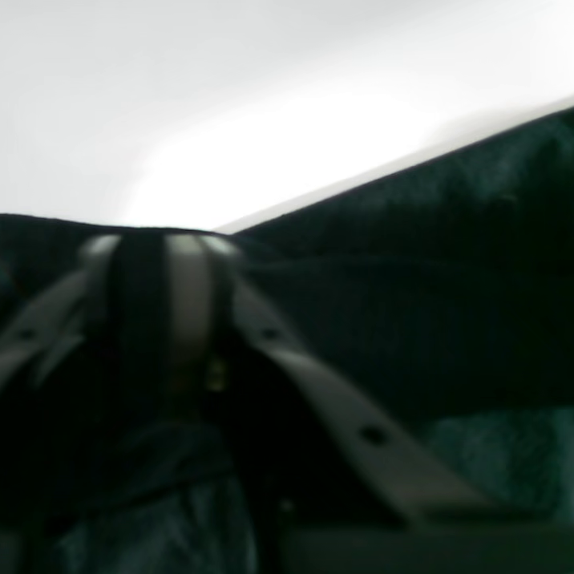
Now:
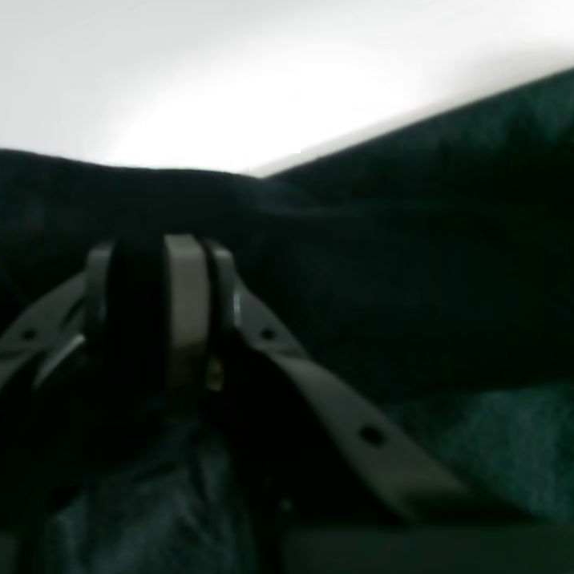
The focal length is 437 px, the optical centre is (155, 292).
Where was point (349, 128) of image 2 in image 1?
[312, 190]
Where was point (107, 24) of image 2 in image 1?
[101, 101]
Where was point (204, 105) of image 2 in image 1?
[186, 171]
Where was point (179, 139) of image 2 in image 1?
[165, 200]
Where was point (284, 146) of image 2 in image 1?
[256, 206]
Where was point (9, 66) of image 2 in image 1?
[14, 137]
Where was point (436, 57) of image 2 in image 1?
[386, 129]
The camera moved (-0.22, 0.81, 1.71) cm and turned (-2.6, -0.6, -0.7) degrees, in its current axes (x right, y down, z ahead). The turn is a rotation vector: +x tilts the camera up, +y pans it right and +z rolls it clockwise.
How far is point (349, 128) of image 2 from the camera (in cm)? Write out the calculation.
Same point in image 1: (312, 190)
Lens distortion: small
Corrected for the turn = (312, 190) rotated by (2.6, 0.6, 0.7) degrees = (320, 170)
Disparity in y = 170 - 128 = 42 px
Pixels from centre = 170 - 292 = -122 px
Depth = (focal length * move down - pixels from centre * move ahead) / disparity = (437 * 0.81 - (-122) * 1.71) / 42 = (353.97 - (-208.62)) / 42 = 562.59 / 42 = 13.4 cm
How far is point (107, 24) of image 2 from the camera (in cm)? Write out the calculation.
Same point in image 1: (101, 101)
Lens distortion: small
Corrected for the turn = (101, 101) rotated by (2.6, 0.6, 0.7) degrees = (107, 77)
Disparity in y = 77 - 24 = 53 px
Pixels from centre = 77 - 292 = -215 px
Depth = (focal length * move down - pixels from centre * move ahead) / disparity = (437 * 0.81 - (-215) * 1.71) / 53 = (353.97 - (-367.65)) / 53 = 721.62 / 53 = 13.6 cm
